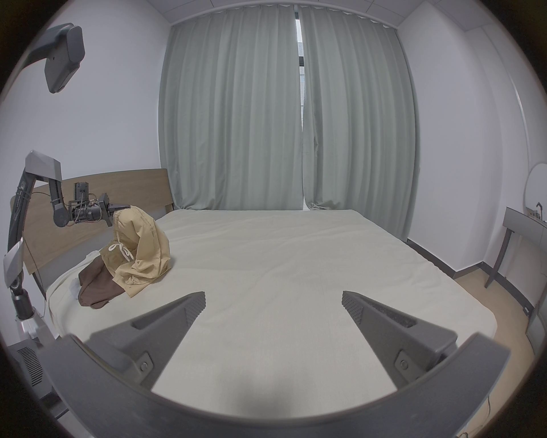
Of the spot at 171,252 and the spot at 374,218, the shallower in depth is the spot at 171,252.
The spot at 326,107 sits 1.099 m from the camera.
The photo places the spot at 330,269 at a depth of 0.549 m.
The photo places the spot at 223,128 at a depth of 1.263 m.
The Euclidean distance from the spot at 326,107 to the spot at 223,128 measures 0.988 m.
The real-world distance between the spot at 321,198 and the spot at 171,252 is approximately 1.312 m.
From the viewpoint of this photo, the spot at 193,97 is 1.126 m away.
